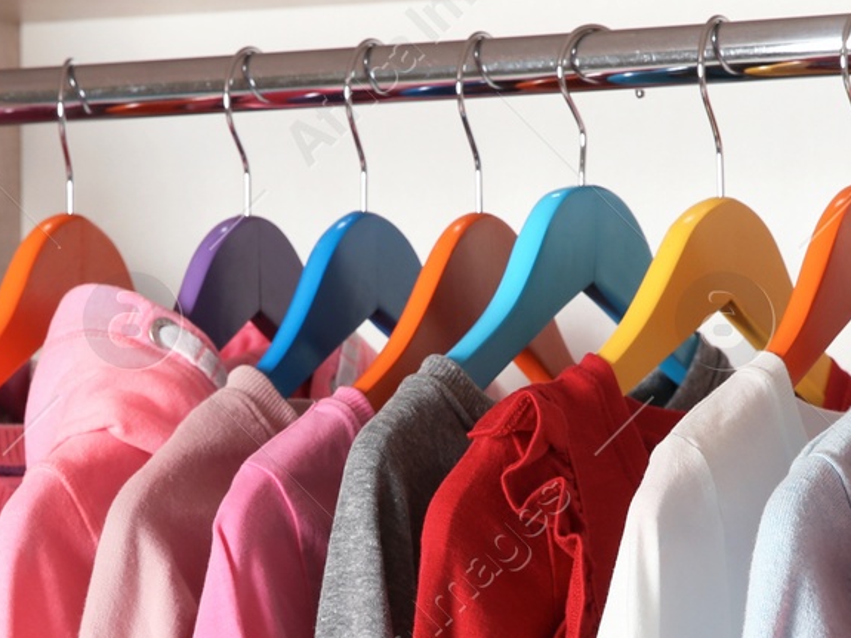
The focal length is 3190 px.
The distance between the camera and the teal hanger at (566, 262) comes out to 1.26 meters.
